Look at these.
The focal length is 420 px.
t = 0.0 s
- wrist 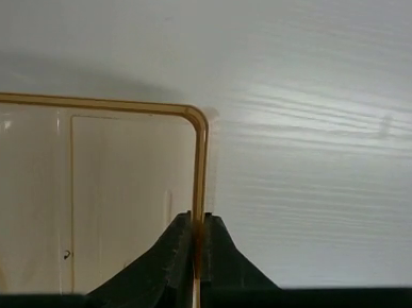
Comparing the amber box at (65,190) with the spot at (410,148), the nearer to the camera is the amber box at (65,190).
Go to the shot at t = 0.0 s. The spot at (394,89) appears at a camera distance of twenty-two centimetres.
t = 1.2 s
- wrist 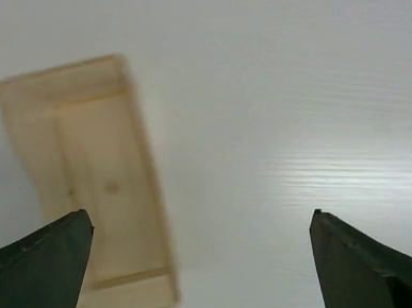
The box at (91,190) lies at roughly thirty-three centimetres from the camera.
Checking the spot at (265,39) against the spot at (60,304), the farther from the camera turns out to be the spot at (265,39).
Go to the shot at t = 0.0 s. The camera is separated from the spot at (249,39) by twenty-one centimetres.
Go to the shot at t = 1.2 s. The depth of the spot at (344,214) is thirty-two centimetres.
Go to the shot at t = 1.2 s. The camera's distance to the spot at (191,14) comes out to thirty-three centimetres.
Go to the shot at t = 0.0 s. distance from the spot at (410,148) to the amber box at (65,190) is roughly eighteen centimetres
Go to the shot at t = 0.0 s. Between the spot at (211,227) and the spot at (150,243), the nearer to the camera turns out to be the spot at (211,227).
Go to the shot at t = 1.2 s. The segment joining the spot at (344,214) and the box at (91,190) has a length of twenty centimetres.
